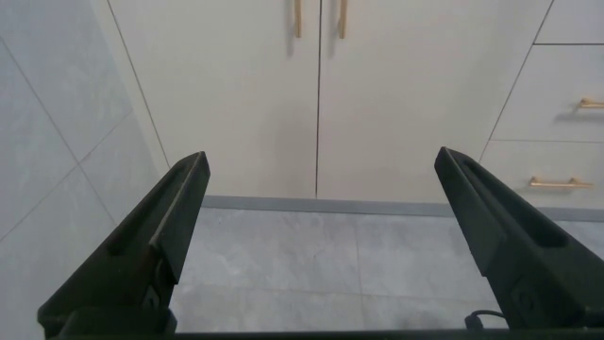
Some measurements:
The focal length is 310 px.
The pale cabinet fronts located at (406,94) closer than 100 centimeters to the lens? yes
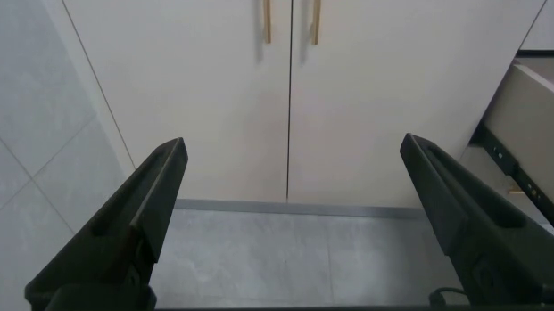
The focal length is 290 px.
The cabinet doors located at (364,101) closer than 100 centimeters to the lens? yes
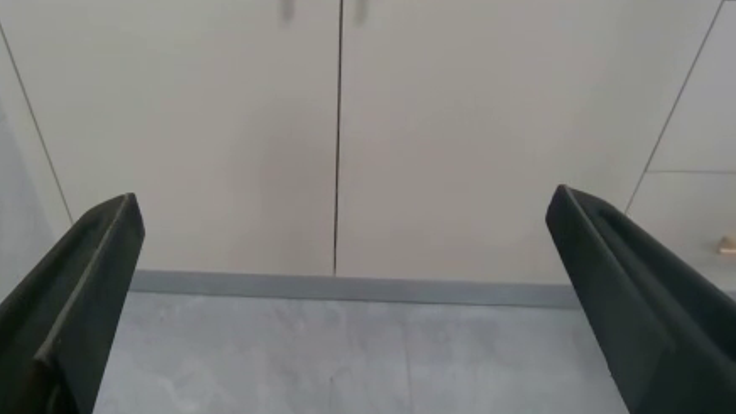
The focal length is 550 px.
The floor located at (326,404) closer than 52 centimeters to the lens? no
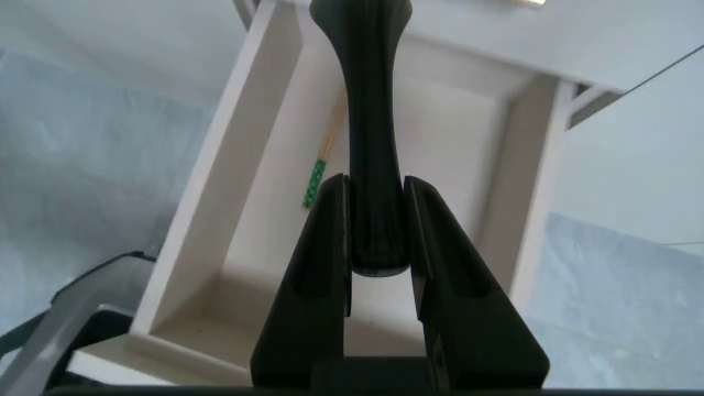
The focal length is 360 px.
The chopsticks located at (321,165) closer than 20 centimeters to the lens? no
